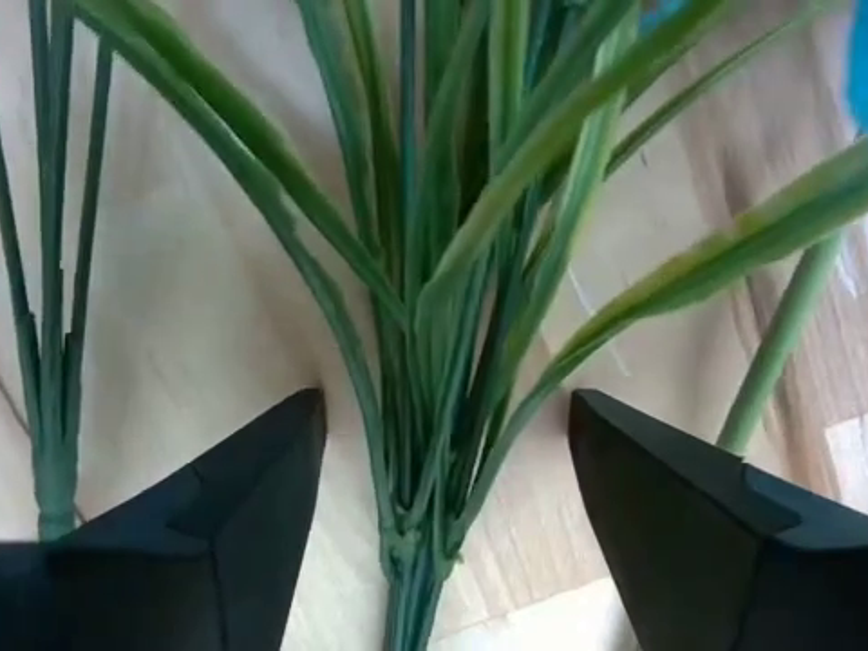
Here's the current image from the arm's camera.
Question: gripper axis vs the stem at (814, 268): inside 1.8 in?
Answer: No.

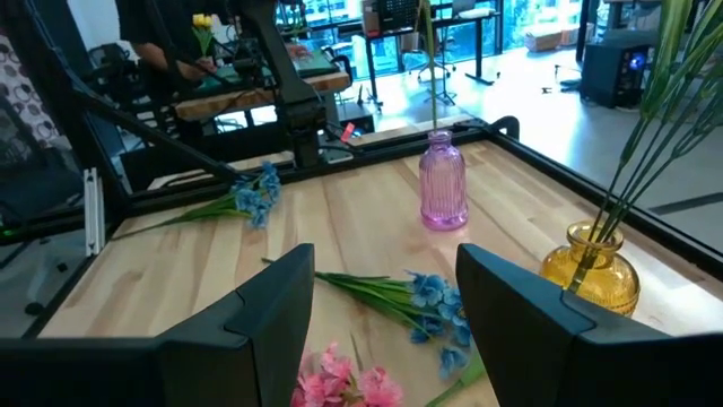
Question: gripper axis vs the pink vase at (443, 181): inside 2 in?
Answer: No.

